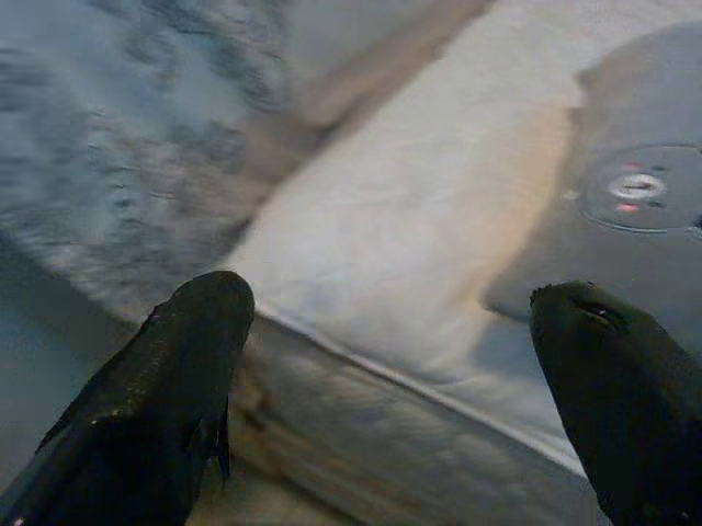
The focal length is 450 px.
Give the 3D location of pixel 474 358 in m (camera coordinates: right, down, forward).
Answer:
(0.104, 0.079, 0.397)

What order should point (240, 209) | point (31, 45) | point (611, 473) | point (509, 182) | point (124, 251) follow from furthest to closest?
point (240, 209), point (509, 182), point (124, 251), point (31, 45), point (611, 473)

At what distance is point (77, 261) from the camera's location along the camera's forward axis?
1.243ft

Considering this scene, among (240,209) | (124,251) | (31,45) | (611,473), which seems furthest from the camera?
(240,209)

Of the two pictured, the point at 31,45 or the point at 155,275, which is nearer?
the point at 31,45

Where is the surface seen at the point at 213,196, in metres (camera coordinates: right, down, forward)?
(-0.172, -0.088, 0.556)

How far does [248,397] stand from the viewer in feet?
1.993

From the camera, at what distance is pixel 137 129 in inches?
16.65

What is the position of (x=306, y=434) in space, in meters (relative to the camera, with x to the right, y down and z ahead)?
(-0.062, 0.217, 0.595)

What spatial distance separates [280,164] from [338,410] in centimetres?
34.7

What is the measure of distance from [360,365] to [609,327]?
372mm

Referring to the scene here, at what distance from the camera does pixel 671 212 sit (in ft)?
0.911

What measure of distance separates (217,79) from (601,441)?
1.799 feet

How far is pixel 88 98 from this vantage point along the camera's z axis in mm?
380

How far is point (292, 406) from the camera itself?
555 mm

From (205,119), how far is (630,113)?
41.7 centimetres

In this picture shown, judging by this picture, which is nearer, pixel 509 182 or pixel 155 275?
pixel 155 275

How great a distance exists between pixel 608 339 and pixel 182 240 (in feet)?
1.592

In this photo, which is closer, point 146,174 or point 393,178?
point 146,174

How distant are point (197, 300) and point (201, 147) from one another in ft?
1.583

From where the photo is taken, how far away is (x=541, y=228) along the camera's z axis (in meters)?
0.327

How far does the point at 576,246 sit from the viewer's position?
0.299 metres

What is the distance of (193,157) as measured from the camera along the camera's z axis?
507mm
